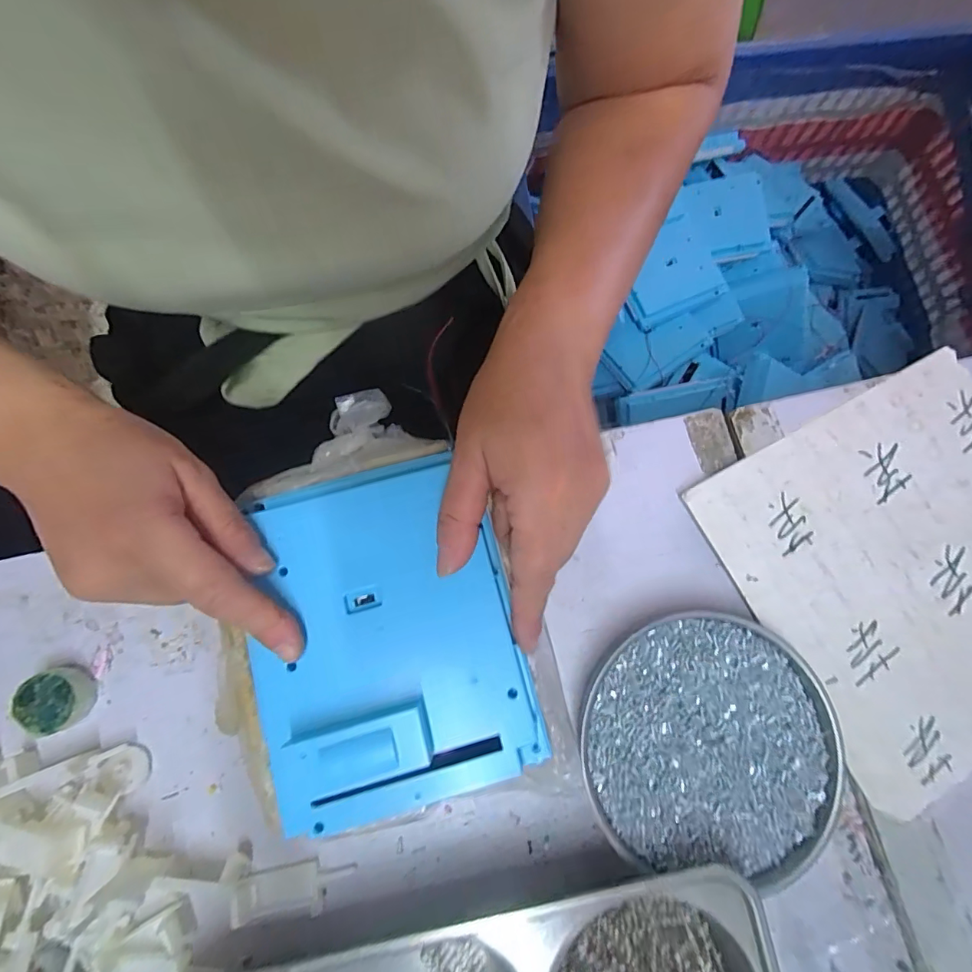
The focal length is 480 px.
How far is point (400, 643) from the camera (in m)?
0.215
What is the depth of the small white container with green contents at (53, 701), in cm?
26.5
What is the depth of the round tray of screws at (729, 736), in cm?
26.3
